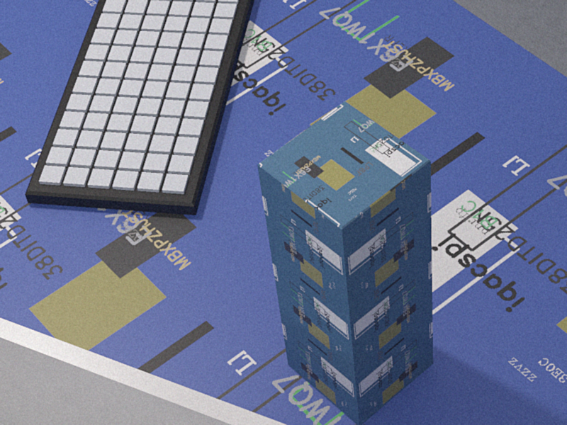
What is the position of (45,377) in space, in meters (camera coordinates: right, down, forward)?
(-0.142, 0.098, 0.825)

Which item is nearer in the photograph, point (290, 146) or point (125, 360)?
point (290, 146)

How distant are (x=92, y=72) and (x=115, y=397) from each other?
0.38 metres

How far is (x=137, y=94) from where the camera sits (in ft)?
3.55

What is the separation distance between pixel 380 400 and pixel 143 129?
0.989 feet

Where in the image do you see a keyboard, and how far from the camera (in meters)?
(142, 106), 1.073 meters

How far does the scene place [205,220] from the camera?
1.01m

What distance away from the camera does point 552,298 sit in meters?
0.94

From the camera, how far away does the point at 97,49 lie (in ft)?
3.67

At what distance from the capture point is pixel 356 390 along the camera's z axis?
85.7 centimetres

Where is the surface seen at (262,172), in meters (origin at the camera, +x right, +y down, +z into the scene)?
(-0.012, -0.022, 0.774)

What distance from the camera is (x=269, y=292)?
0.97m

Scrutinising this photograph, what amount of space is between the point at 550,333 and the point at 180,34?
1.311 feet

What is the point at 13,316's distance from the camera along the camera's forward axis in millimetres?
972

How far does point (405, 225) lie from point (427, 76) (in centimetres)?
33.1

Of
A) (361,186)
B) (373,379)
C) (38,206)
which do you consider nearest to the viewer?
(361,186)

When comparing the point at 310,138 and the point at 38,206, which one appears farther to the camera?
the point at 38,206

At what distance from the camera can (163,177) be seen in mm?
1027
